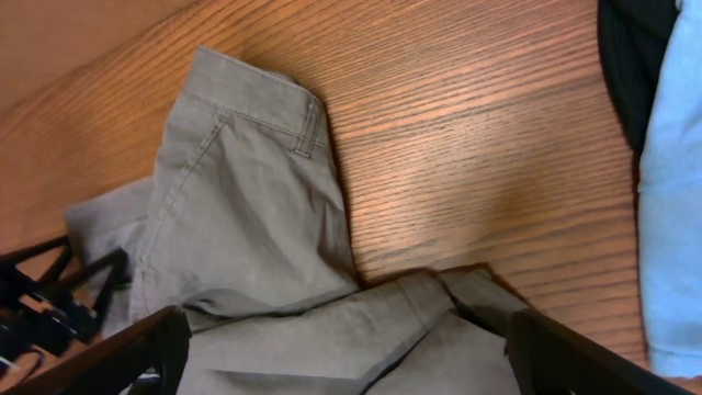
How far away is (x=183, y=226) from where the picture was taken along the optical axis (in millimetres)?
266

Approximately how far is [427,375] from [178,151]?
0.785ft

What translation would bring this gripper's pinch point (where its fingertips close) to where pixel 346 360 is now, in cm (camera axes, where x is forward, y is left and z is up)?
(16.2, 0.1, -8.5)

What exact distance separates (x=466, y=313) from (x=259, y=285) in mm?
153

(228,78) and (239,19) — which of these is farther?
(239,19)

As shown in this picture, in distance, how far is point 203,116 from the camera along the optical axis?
0.882 ft

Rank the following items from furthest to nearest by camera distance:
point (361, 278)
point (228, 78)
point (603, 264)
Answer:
point (361, 278), point (228, 78), point (603, 264)

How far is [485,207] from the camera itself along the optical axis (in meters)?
0.257

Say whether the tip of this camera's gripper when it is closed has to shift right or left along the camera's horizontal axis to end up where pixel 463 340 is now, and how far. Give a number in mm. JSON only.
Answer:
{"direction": "right", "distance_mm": 77}

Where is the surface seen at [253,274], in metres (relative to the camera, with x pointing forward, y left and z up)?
(0.263, 0.070, -0.059)

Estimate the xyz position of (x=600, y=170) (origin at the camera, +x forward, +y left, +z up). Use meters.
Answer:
(0.230, -0.165, 0.016)

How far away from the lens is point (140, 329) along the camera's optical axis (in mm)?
76

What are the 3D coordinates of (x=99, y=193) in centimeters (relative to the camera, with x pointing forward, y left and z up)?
(39.7, 28.0, 0.2)

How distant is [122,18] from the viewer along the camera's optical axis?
0.320 metres

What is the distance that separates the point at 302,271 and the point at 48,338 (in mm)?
240

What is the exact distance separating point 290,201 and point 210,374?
0.521ft

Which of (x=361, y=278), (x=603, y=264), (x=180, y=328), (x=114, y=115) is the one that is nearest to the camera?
(x=180, y=328)

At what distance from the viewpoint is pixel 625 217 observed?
0.746ft

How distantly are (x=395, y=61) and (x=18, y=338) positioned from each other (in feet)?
1.248

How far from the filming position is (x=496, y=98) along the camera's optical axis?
0.810 ft

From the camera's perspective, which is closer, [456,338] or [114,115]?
[456,338]

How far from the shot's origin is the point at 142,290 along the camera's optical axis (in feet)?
0.945

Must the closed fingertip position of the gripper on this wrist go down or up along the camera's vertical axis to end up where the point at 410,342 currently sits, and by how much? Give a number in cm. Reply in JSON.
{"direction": "down", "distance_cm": 7.1}

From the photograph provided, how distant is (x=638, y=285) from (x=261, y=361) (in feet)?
0.880

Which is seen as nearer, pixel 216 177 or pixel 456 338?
pixel 456 338

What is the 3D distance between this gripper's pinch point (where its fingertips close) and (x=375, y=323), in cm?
17.7

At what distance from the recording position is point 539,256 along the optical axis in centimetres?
24.8
